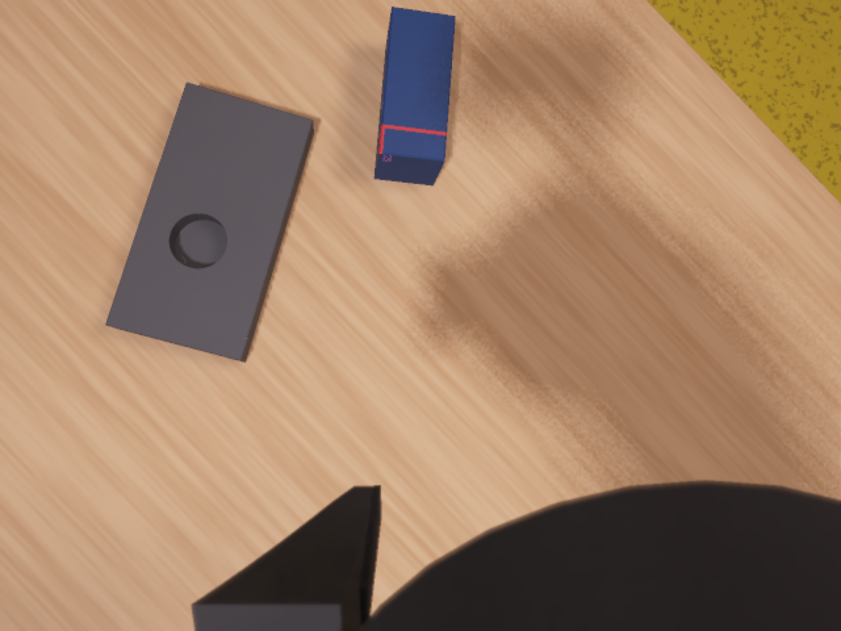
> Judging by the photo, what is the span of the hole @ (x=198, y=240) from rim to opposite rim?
25 millimeters.
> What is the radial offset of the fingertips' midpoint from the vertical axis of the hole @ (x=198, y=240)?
135 millimeters.
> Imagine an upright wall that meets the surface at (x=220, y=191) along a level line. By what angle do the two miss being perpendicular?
0 deg.
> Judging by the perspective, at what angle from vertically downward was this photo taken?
10 deg.
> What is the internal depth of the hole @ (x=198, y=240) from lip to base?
11 millimeters.
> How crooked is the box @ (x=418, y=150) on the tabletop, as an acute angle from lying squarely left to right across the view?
86 deg.
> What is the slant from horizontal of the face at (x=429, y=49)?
0 deg.
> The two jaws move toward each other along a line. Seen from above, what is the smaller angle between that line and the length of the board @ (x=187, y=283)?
75 deg.
